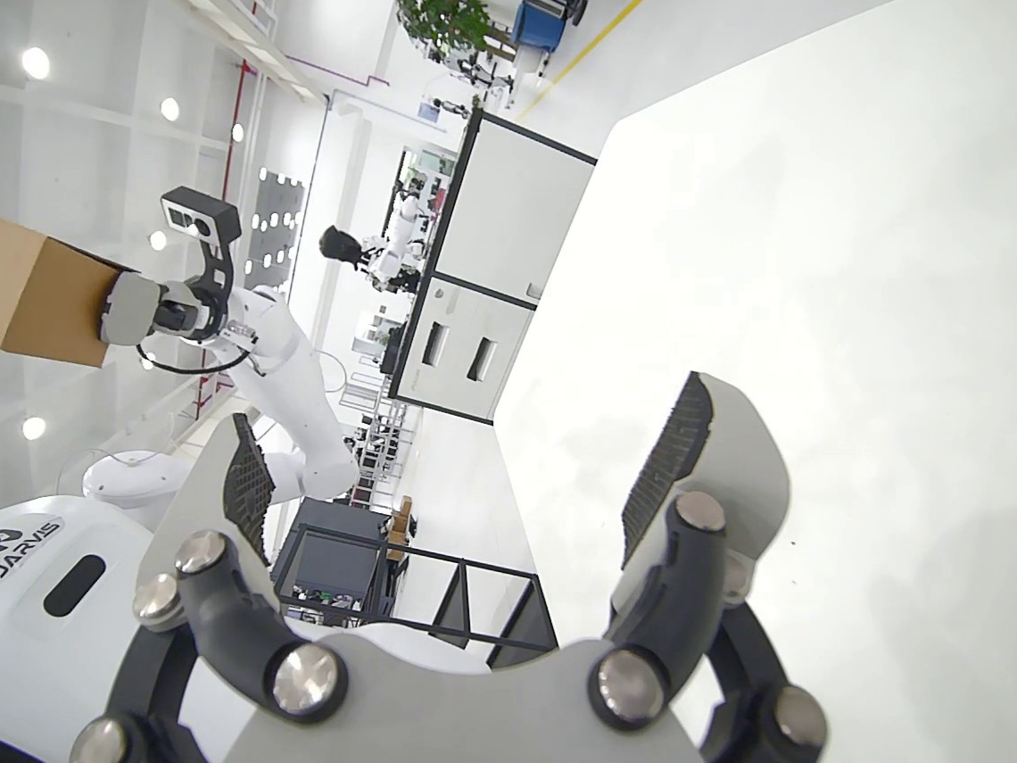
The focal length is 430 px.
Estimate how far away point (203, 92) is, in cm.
502.6
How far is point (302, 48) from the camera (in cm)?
532.9
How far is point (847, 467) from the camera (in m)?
0.22
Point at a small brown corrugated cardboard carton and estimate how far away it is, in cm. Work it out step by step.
Location: (20, 289)
Edges: (11, 352), (54, 238)
Apparent span = sqrt((54 - 11)**2 + (352 - 238)**2) = 122 px
Actual span ~ 8.2 cm
Depth = focal length * actual span / apparent span = 430 * 8.2 / 122 = 28.9 cm
